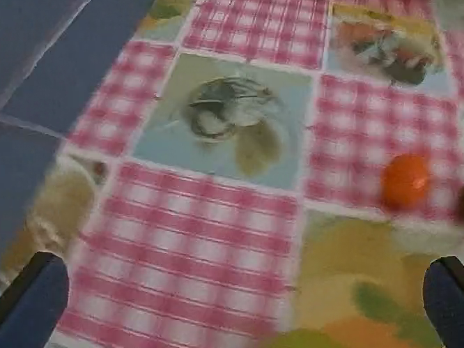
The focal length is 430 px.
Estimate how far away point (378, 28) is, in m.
0.396
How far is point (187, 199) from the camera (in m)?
0.268
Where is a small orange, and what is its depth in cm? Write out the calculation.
Location: (407, 173)
Endpoints: (405, 153), (405, 208)
Size in pixels = 208 − 153 = 55 px
Real size ≈ 3.5 cm
Distance = focal length × real size ÷ size in pixels = 430 × 3.5 ÷ 55 = 27.4 cm
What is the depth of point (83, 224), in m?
0.250
